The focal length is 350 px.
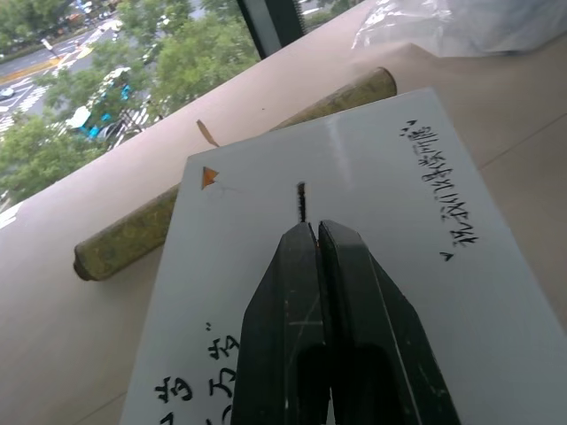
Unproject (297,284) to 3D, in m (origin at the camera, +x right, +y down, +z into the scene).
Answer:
(0.004, 0.013, 0.069)

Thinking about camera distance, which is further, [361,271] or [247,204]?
[247,204]

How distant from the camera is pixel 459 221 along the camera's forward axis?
107 millimetres

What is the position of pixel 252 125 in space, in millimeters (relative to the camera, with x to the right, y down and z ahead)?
(-29, -104, 400)

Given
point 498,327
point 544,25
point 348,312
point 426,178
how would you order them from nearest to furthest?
1. point 348,312
2. point 498,327
3. point 426,178
4. point 544,25

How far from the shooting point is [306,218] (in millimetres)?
124

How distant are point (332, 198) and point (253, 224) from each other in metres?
0.030

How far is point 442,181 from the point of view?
0.118 meters

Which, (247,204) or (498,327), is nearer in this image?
(498,327)

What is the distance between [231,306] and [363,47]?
0.403 meters

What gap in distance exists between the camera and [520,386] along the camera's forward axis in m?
0.080

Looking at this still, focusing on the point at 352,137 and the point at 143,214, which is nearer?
the point at 352,137

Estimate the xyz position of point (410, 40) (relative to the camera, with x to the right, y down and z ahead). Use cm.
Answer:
(14.0, -18.5, 36.4)

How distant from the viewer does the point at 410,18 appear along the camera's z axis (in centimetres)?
36.1

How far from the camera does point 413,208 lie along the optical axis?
115 millimetres

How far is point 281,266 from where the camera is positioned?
0.076 meters

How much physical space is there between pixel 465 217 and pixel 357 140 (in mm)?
52

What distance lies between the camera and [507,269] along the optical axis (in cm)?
9.6

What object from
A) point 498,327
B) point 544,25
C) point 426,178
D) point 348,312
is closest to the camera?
point 348,312

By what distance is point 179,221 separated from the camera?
142mm

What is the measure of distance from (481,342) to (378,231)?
0.137ft

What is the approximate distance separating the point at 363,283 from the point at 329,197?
0.061 metres

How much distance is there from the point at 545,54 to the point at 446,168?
299 millimetres
